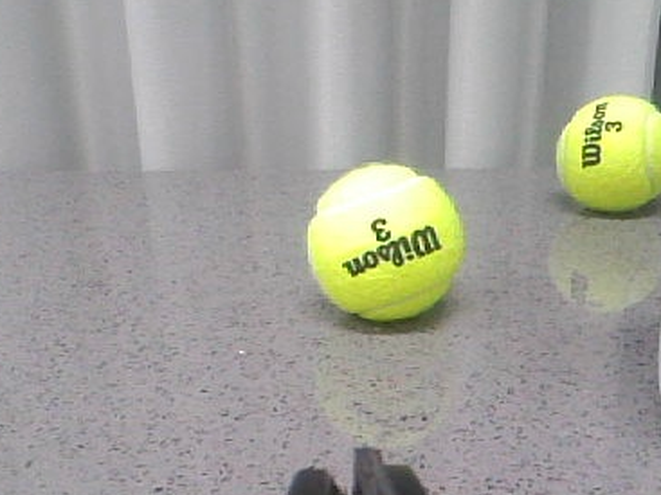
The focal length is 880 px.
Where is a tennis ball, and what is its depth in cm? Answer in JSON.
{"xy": [386, 229], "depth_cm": 35.9}
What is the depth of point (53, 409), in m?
0.33
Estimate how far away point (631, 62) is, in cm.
62.0
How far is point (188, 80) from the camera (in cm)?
64.1
